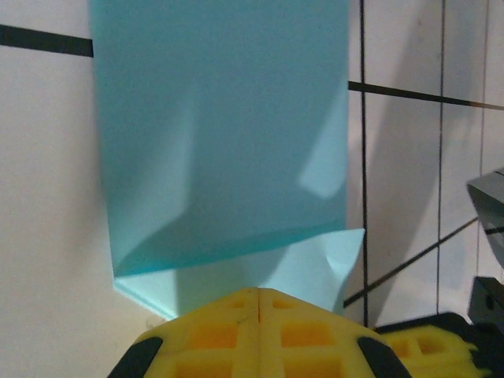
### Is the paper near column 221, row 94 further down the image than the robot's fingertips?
No.

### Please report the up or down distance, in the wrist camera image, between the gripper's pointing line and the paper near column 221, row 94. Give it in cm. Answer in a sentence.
In the wrist camera image, the vertical offset of the paper near column 221, row 94 from the gripper's pointing line is 5.6 cm up.

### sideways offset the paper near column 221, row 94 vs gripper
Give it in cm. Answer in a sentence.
The horizontal offset in the image from the tool tip to the paper near column 221, row 94 is 1.0 cm left.

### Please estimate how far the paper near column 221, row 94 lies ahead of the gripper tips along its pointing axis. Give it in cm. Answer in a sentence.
Projected onto the approach axis, the distance from the fingertips to the paper near column 221, row 94 comes to 2.8 cm.

